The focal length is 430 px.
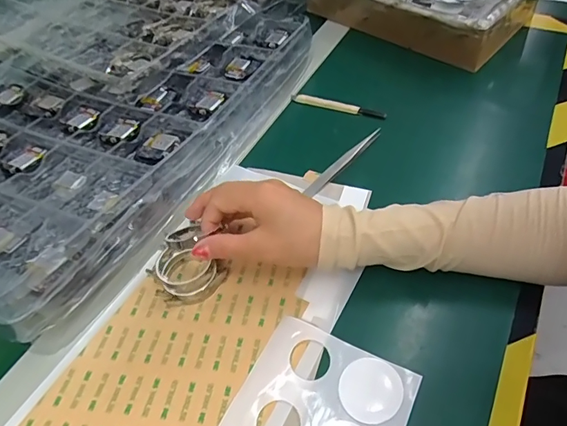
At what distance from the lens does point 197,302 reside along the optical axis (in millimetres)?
352

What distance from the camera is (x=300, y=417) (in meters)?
0.28

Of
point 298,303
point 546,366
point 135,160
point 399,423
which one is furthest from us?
point 546,366

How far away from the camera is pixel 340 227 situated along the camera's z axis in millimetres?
308

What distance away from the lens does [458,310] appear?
0.33 metres

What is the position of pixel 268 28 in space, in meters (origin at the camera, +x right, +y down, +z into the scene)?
(-0.019, -0.236, 0.553)

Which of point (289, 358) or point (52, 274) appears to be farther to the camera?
point (52, 274)

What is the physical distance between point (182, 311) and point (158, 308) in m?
0.02

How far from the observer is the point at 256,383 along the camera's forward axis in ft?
0.98

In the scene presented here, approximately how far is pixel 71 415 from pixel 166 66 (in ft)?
1.18

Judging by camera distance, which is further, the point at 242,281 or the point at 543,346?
the point at 543,346

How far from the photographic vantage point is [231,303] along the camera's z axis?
346 mm

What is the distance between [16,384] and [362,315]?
262 millimetres

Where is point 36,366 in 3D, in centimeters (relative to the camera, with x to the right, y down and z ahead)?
(-18.2, 11.4, 33.6)

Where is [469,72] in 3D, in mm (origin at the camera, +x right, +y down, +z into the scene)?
(229, -172, 510)

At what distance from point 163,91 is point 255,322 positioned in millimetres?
288

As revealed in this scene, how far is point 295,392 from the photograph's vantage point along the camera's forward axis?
0.29 metres

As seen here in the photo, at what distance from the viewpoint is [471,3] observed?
1.727ft

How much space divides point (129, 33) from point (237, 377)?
17.26 inches

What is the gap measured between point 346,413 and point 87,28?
1.814 ft

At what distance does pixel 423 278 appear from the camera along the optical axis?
0.33 m

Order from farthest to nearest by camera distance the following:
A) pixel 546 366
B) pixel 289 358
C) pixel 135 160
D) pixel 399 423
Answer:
pixel 546 366, pixel 135 160, pixel 289 358, pixel 399 423

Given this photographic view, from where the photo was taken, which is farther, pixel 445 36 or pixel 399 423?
pixel 445 36
